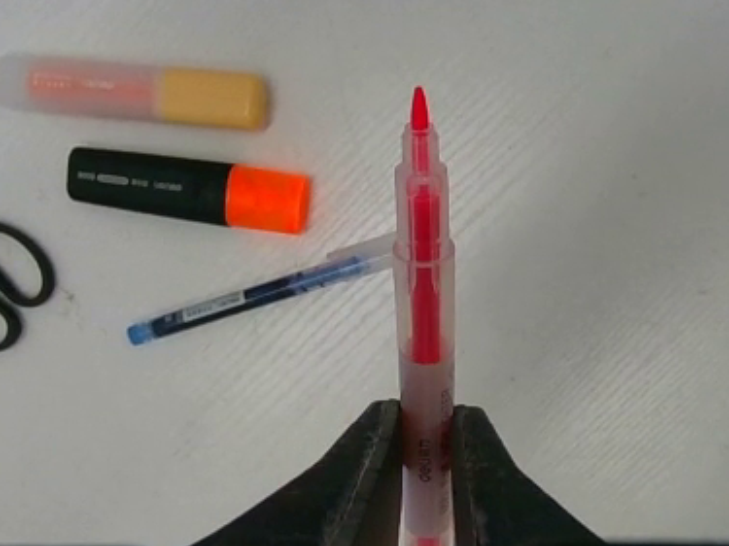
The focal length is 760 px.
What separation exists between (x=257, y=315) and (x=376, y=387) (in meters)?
0.06

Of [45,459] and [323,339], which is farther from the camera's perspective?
[45,459]

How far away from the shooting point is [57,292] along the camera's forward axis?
1.206 feet

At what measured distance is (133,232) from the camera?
36.1 centimetres

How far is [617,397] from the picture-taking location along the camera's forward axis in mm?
333

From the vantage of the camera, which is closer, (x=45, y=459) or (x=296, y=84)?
(x=296, y=84)

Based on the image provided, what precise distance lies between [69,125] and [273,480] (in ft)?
0.61

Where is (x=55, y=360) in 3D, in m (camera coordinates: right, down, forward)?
(-0.143, 0.041, 0.370)

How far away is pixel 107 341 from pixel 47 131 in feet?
0.32

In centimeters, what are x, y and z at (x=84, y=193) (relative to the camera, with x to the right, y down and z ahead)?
(-12.1, -3.4, 35.1)

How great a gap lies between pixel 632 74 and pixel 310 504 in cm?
28.6

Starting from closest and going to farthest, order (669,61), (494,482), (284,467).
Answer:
1. (494,482)
2. (669,61)
3. (284,467)

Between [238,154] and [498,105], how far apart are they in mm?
117

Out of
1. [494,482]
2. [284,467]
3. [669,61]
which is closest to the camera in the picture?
[494,482]

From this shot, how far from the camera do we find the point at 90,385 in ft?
1.21

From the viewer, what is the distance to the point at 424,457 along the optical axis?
0.14 metres

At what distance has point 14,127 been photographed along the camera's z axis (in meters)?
0.36

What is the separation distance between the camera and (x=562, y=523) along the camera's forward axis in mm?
84

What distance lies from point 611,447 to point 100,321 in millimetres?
243

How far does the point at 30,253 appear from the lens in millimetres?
368

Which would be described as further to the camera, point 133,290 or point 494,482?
point 133,290

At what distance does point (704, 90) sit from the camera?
32.0 cm

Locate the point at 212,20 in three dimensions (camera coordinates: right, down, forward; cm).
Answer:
(-6.4, -10.9, 34.9)
